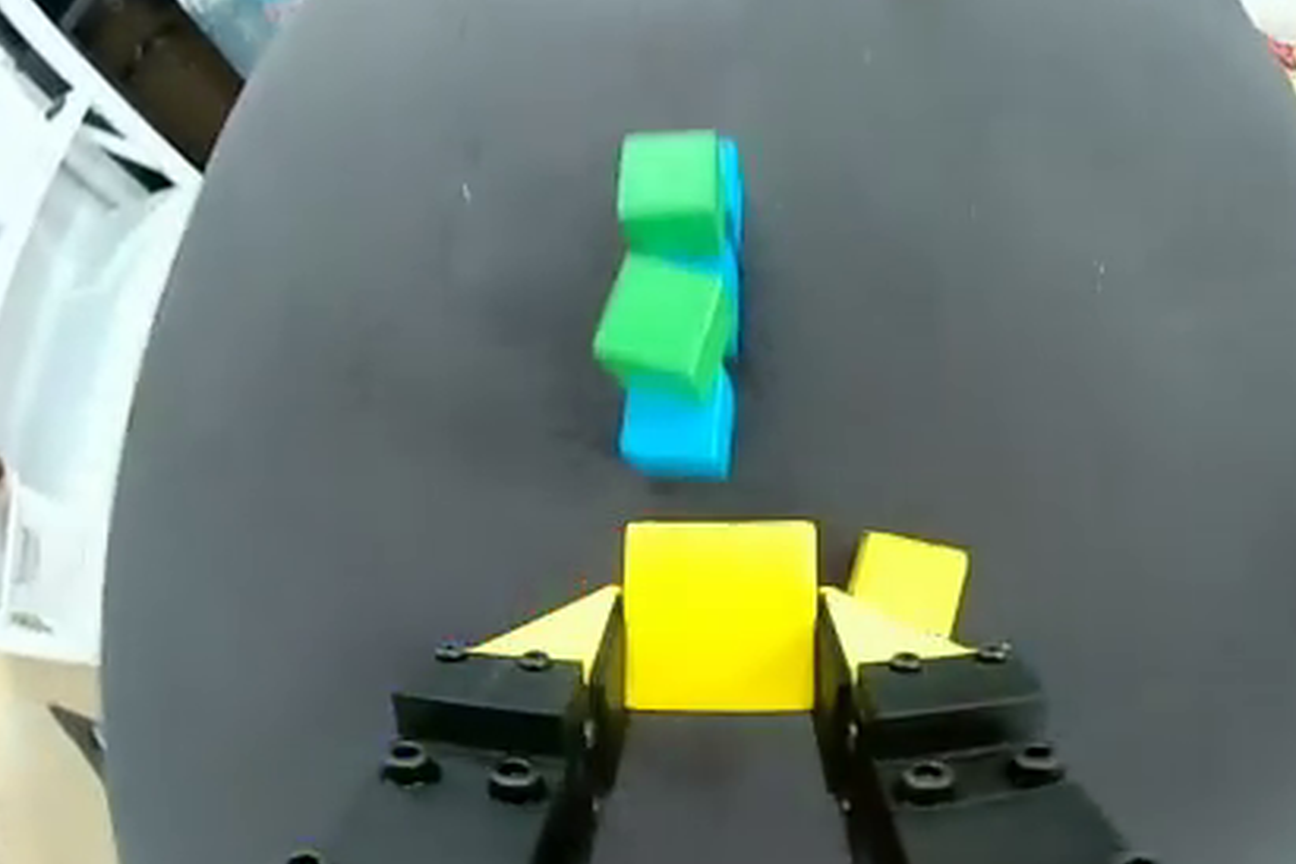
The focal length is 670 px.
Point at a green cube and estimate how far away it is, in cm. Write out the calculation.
Location: (663, 332)
Endpoints: (648, 385), (680, 266)
Span in pixels = sqrt((680 - 648)**2 + (385 - 266)**2) = 123 px
Real span ~ 3.5 cm
Depth = focal length * real span / span in pixels = 670 * 3.5 / 123 = 19.1 cm
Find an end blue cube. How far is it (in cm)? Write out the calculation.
Location: (670, 439)
Endpoints: (622, 427), (733, 427)
Span in pixels = 733 - 622 = 111 px
Real span ~ 3.4 cm
Depth = focal length * real span / span in pixels = 670 * 3.4 / 111 = 20.5 cm
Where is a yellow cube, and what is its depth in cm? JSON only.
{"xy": [720, 597], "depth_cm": 10.4}
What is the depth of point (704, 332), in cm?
18.1
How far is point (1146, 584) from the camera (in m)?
0.19
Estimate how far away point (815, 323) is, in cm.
24.2
